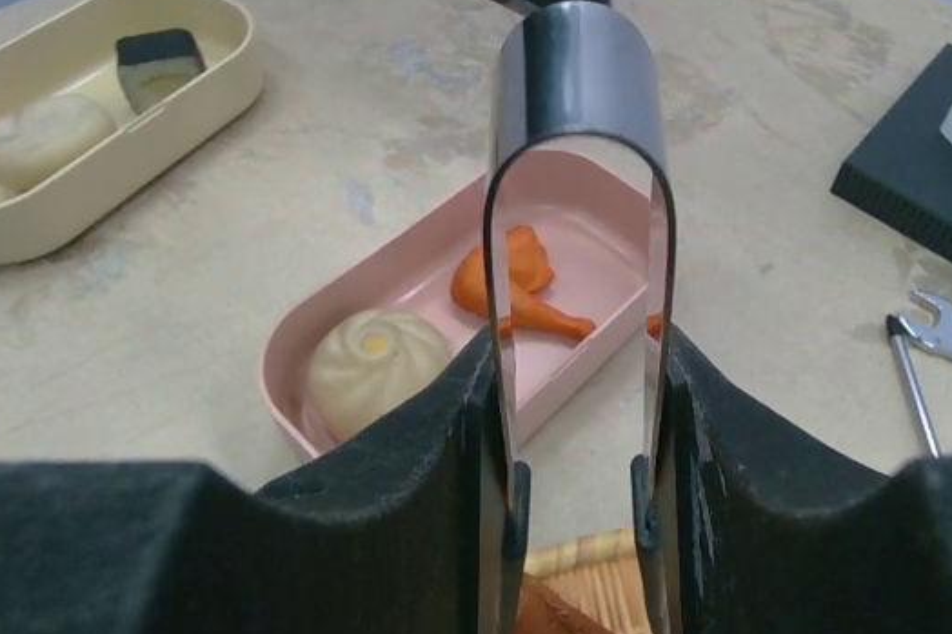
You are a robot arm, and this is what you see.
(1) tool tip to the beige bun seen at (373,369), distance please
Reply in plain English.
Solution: About 18.4 centimetres.
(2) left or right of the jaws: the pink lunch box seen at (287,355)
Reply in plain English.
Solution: Hmm, left.
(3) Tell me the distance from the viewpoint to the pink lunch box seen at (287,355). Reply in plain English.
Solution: Maybe 31.9 centimetres.
